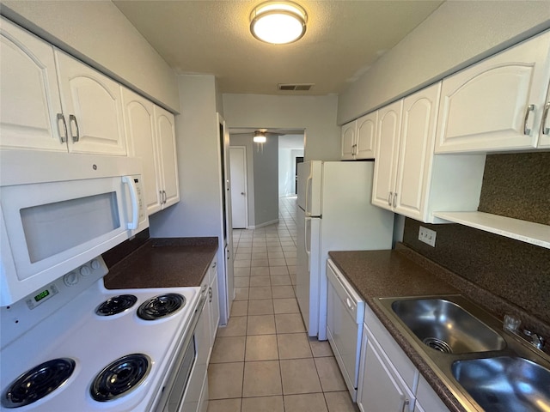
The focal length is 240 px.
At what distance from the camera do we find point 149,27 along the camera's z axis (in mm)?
1397

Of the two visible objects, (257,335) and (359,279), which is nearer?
(359,279)

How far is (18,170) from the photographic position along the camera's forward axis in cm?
60

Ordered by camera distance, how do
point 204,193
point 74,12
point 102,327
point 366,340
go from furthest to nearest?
point 204,193
point 366,340
point 102,327
point 74,12

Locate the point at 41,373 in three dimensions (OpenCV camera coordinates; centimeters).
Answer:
(-84, 60, 87)

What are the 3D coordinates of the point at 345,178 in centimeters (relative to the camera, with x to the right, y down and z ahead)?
(60, -23, 205)

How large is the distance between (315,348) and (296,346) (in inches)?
7.2

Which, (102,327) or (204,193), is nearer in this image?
(102,327)

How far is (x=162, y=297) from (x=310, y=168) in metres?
1.46

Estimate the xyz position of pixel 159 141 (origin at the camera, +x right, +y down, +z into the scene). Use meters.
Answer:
(-0.87, -0.49, 1.81)

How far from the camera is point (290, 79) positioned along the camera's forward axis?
7.32 ft

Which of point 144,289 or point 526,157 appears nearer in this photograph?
point 526,157

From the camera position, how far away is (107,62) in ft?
3.82

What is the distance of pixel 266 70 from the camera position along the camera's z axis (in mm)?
2031

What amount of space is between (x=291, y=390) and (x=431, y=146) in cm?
194

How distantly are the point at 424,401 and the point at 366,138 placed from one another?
183cm

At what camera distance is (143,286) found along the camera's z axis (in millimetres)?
1532

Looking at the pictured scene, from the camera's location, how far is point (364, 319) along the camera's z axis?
1.49 metres

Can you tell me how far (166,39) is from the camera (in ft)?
5.05

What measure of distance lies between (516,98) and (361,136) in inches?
54.7

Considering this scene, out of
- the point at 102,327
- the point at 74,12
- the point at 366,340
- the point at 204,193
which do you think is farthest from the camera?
the point at 204,193

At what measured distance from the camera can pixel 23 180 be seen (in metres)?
0.61

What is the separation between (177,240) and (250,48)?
1.75 m
